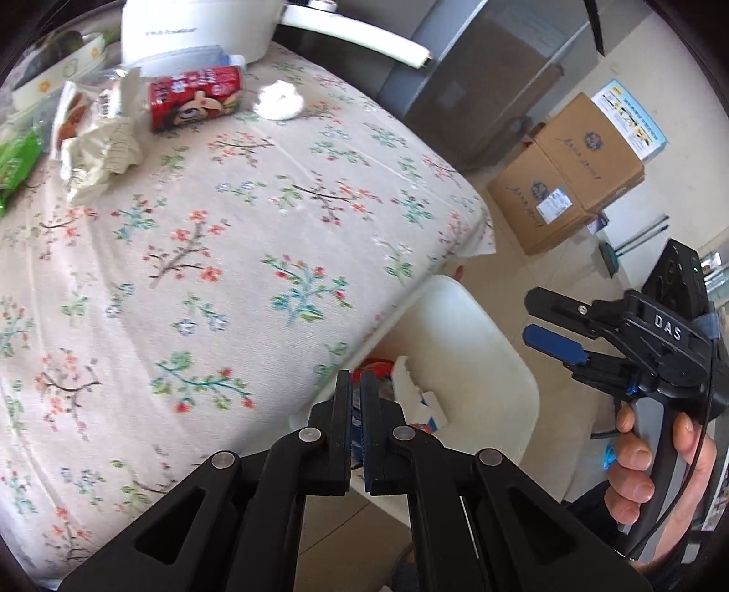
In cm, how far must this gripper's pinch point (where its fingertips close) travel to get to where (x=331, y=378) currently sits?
3.9

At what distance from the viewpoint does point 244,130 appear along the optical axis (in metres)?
0.20

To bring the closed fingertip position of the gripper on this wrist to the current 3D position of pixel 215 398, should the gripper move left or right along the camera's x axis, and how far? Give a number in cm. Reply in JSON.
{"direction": "left", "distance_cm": 7.1}

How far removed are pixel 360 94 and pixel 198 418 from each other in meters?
0.41

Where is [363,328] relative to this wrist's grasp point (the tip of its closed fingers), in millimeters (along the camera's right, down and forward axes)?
(5, -21, 45)

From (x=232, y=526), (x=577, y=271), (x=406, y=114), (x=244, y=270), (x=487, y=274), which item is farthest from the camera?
(x=577, y=271)

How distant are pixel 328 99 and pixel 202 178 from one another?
0.21 meters

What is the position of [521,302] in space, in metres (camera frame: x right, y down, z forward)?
(0.561, -0.018, 0.835)

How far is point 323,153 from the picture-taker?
223 mm

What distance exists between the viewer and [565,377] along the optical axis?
82.0cm

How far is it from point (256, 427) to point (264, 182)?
6.55 inches

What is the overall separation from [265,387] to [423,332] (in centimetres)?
25.6

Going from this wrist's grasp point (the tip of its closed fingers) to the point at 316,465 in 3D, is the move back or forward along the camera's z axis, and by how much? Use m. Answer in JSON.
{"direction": "back", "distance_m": 0.062}

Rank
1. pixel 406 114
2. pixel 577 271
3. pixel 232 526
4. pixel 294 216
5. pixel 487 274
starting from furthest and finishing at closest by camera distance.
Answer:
1. pixel 577 271
2. pixel 487 274
3. pixel 406 114
4. pixel 294 216
5. pixel 232 526

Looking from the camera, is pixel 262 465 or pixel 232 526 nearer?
pixel 232 526

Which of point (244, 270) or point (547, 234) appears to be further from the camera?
point (547, 234)

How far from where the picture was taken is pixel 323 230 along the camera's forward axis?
18.9 centimetres

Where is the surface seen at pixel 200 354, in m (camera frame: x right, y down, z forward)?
(-0.082, 0.024, 0.129)

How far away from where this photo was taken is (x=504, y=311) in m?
0.77

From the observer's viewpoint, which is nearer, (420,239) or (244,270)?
(244,270)

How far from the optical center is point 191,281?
5.52 inches

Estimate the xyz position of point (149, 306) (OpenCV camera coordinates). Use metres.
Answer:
(-0.115, 0.000, 0.125)

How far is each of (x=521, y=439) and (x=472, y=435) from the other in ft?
0.32

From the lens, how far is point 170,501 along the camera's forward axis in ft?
0.15

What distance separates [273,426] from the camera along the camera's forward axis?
0.14 metres

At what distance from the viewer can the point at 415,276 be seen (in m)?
0.21

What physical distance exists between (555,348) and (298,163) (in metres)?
0.26
